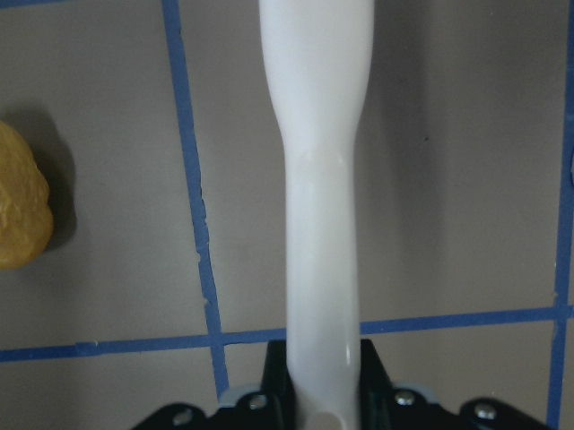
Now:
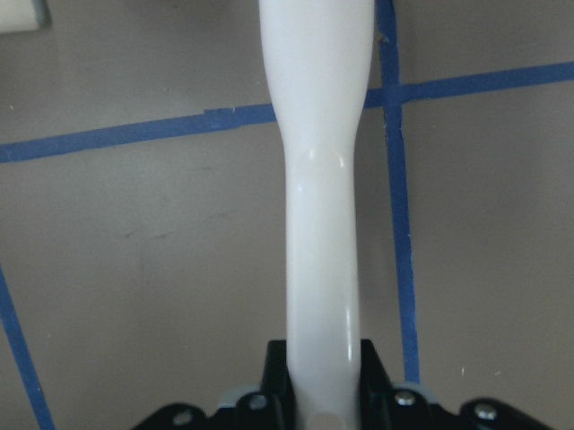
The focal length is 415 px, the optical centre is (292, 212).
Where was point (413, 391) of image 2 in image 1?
on the gripper
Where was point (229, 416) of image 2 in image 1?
on the gripper
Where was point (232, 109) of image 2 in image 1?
[95, 344]
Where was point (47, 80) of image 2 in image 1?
out of view
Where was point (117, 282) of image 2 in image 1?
out of view
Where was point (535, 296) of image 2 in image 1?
out of view
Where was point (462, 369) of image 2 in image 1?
out of view
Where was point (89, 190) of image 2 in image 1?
out of view
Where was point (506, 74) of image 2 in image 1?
hidden
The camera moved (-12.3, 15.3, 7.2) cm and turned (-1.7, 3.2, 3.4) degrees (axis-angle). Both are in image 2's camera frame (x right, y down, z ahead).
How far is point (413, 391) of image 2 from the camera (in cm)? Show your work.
In image 1: it moves with the camera, so can't triangulate
Depth by eye ~ 11.5 cm
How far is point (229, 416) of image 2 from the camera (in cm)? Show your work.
In image 1: it moves with the camera, so can't triangulate
Depth by eye ~ 11.2 cm
